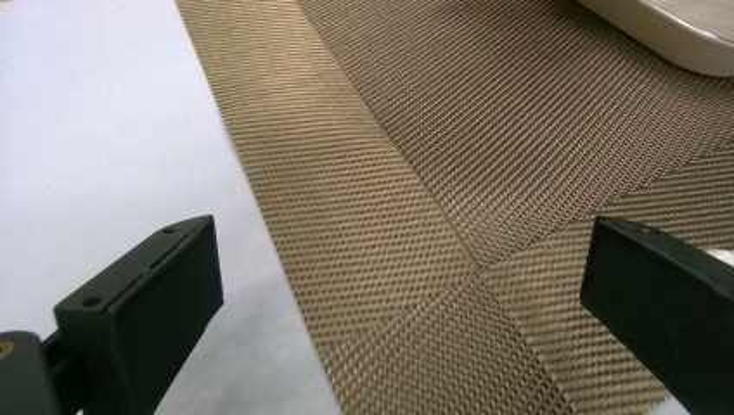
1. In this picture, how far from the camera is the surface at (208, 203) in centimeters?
12.6 cm.
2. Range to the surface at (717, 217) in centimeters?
12.4 cm.
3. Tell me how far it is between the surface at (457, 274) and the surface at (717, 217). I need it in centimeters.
9.2 cm.
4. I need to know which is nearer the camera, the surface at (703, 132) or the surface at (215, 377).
The surface at (215, 377).
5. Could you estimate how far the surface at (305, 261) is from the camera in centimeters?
11.6 cm.
